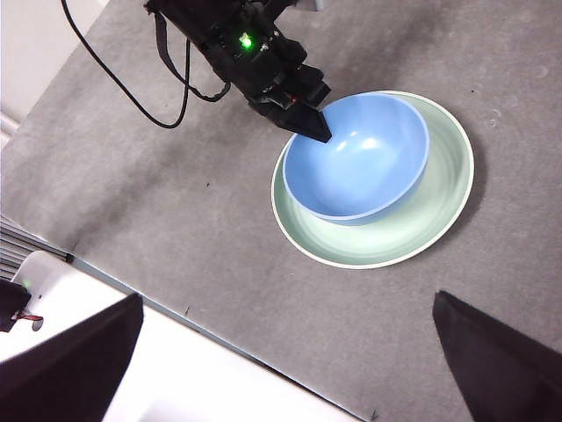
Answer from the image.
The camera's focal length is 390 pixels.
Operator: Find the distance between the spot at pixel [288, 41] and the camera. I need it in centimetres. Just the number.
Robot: 35.5
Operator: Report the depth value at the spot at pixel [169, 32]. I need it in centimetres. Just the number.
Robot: 68.8
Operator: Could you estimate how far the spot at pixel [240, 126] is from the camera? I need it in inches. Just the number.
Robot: 20.6
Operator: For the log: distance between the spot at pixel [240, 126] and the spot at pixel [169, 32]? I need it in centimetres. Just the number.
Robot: 29.3
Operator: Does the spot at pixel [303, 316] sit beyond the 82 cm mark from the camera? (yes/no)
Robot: No
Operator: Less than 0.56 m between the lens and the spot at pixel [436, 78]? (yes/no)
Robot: Yes
